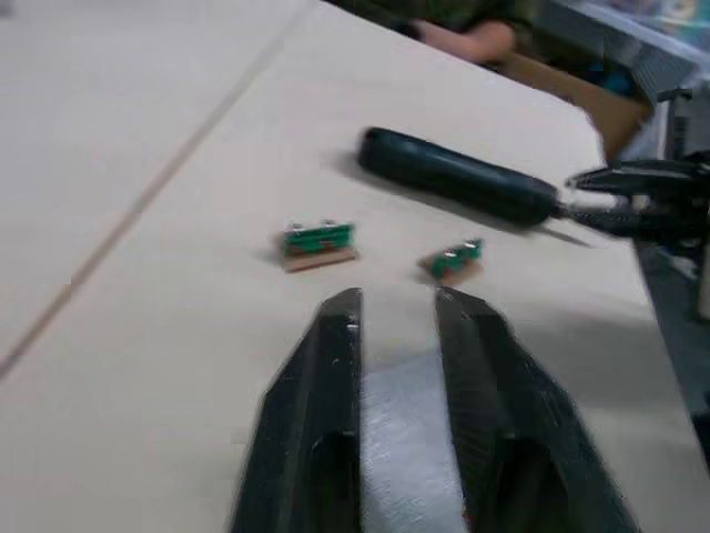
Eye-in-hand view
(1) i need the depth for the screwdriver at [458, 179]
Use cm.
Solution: About 33.9 cm
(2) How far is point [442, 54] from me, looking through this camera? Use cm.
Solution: About 52.6 cm
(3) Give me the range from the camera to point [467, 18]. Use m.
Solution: About 0.896 m
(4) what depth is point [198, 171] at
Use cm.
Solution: About 29.8 cm
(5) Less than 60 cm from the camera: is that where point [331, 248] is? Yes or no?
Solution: Yes
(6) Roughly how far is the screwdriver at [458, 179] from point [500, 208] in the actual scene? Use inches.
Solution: About 1.7 in
